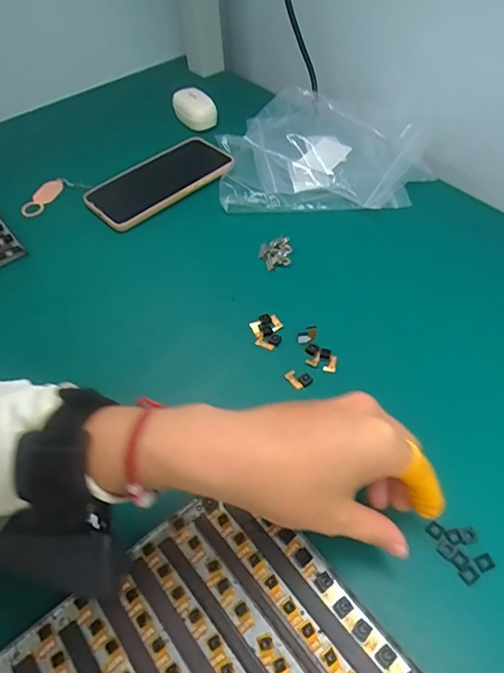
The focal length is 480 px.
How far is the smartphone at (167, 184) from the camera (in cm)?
53.6
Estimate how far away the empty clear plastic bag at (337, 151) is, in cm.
54.5
